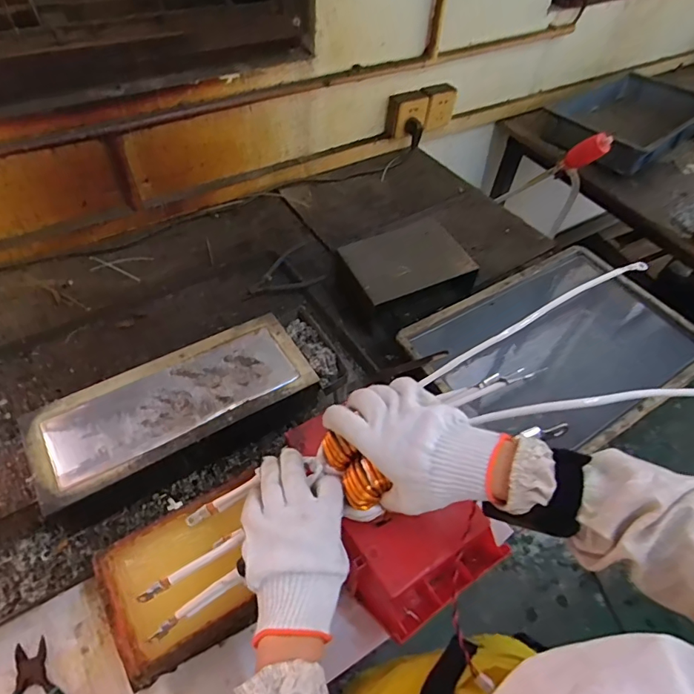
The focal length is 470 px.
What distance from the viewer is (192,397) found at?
0.593 meters

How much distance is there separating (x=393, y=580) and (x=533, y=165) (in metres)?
1.303

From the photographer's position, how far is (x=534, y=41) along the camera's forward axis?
1226 mm

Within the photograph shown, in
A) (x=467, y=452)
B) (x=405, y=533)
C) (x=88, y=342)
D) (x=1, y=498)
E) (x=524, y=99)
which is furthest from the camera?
(x=524, y=99)

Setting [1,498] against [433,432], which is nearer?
[433,432]

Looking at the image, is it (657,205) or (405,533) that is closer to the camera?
(405,533)

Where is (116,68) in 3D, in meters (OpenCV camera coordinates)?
(-0.373, -0.450, 0.754)

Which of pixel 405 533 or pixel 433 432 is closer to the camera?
pixel 433 432

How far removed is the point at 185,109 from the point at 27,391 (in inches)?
21.82

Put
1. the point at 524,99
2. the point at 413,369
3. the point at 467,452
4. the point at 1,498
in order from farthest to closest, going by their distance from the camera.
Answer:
the point at 524,99 → the point at 413,369 → the point at 1,498 → the point at 467,452

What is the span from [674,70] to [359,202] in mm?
1509

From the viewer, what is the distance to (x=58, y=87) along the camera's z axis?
728 mm

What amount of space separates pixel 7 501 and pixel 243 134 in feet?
2.518

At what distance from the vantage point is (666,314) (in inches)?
30.97

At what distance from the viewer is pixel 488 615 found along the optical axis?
1222 mm

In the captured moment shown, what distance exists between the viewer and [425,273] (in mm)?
795

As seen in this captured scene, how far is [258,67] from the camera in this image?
0.910 m

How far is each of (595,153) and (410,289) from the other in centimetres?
69.1

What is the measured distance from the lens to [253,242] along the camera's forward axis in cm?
92.4

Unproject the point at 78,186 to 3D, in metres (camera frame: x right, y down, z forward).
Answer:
(-0.488, -0.292, 0.850)

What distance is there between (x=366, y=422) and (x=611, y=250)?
256.5cm

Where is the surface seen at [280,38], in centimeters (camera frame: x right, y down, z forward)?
(-12.5, -57.9, 87.6)

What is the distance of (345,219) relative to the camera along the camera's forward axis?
3.316 ft
